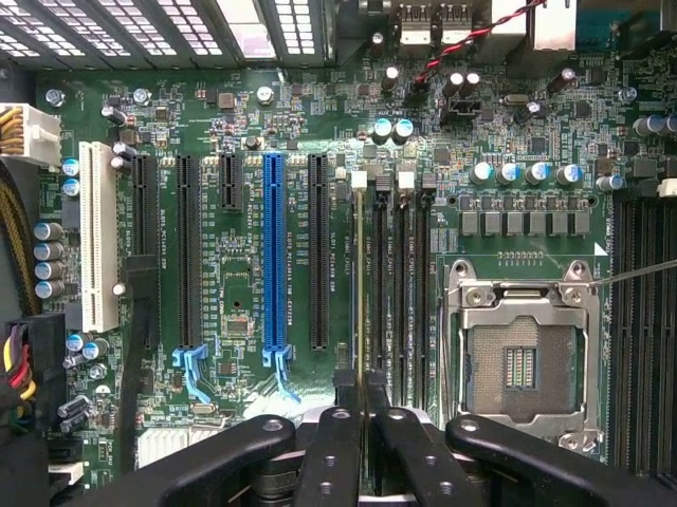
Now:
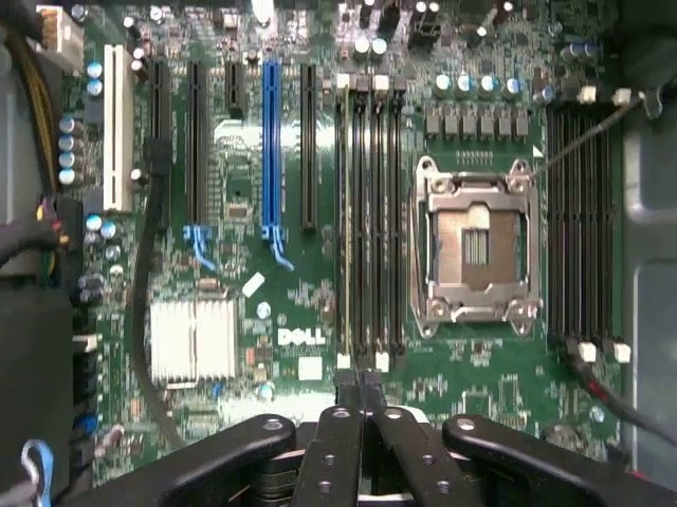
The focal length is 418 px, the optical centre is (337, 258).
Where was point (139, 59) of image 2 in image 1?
[120, 155]
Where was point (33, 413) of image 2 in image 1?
out of view
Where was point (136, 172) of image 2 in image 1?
[119, 287]
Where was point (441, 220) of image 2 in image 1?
[478, 337]
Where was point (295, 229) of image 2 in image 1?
[304, 346]
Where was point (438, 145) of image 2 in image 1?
[476, 244]
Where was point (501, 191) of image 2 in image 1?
[554, 302]
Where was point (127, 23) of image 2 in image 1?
[105, 112]
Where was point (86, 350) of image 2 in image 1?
[69, 483]
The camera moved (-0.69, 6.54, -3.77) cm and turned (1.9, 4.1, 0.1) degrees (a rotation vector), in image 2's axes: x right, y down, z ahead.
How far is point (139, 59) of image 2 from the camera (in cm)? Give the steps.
In image 1: (120, 155)
Lens distortion: small
Corrected for the turn = (120, 155) rotated by (-1.9, -4.1, -0.1) degrees = (82, 166)
Parallax in y = 166 − 59 = 107 px
Pixels from centre = 166 − 258 = -92 px
Depth = (focal length × move down − pixels from centre × move ahead) ÷ parallax = (418 × 6.54 − (-92) × (-3.77)) ÷ 107 = (2733.72 − 346.84) ÷ 107 = 2386.88 ÷ 107 = 22.3 cm
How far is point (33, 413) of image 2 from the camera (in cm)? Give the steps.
In image 1: out of view, so can't triangulate
Estimated depth ≈ 17.4 cm
